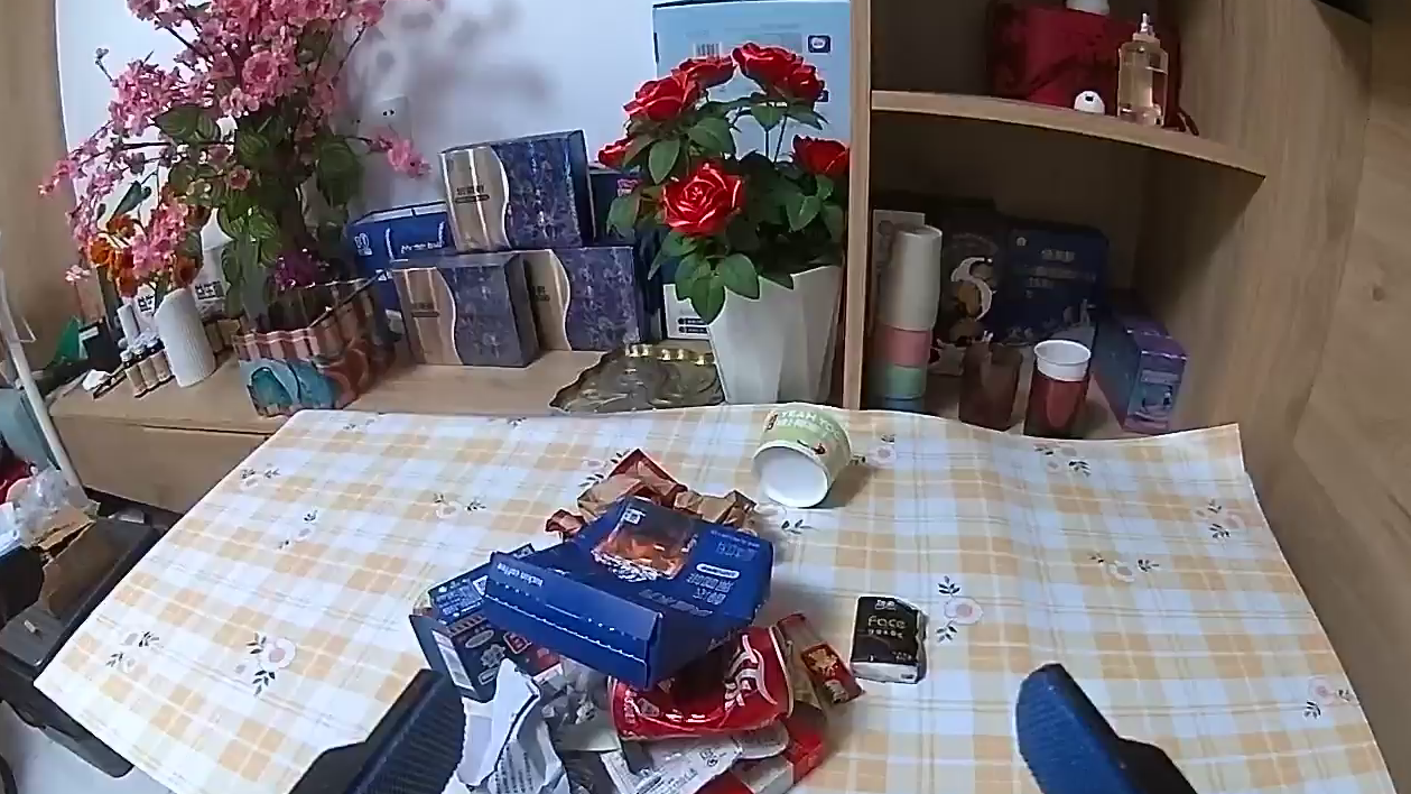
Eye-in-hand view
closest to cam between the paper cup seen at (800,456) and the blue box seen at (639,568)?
The closer one is the blue box.

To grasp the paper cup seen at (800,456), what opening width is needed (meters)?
My estimate is 0.077 m.

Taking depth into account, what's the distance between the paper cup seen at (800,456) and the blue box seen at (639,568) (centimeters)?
Somewhere around 20.8 cm.

